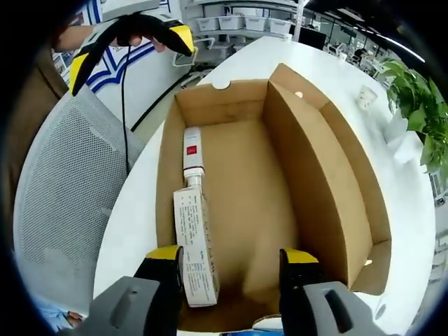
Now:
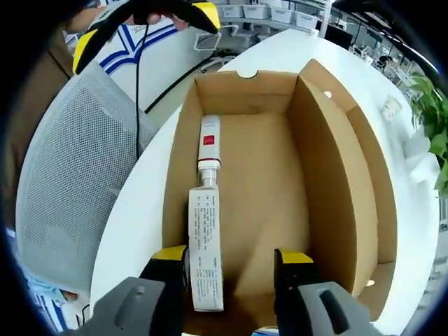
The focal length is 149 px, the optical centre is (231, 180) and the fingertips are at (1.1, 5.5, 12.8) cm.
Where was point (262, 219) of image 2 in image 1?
[250, 219]
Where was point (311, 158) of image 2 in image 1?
[290, 159]
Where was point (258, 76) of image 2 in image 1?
[232, 86]
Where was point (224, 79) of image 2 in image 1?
[201, 92]
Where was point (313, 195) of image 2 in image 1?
[296, 194]
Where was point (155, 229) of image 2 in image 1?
[149, 238]
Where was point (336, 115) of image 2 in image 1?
[308, 114]
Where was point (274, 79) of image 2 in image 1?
[246, 87]
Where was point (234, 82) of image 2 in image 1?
[210, 94]
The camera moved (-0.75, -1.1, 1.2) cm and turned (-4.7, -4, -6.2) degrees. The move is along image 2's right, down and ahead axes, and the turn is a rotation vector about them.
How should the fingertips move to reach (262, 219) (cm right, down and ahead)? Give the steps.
Match in image 1: (250, 219)
Lens distortion: too large to triangulate
Depth ≈ 17.9 cm
Right of the camera ≈ 3.9 cm
Down from the camera ≈ 4.9 cm
Offset = (right, down, depth) − fingertips = (3.9, 4.9, 17.9) − (1.1, 5.5, 12.8) = (2.8, -0.6, 5.1) cm
Between the fingers? no
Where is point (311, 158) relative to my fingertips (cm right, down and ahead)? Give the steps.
Match in image 1: (290, 159)
Lens distortion: too large to triangulate
Depth ≈ 16.8 cm
Right of the camera ≈ 10.2 cm
Down from the camera ≈ -2.8 cm
Offset = (right, down, depth) − fingertips = (10.2, -2.8, 16.8) − (1.1, 5.5, 12.8) = (9.1, -8.3, 4.0) cm
Between the fingers? no
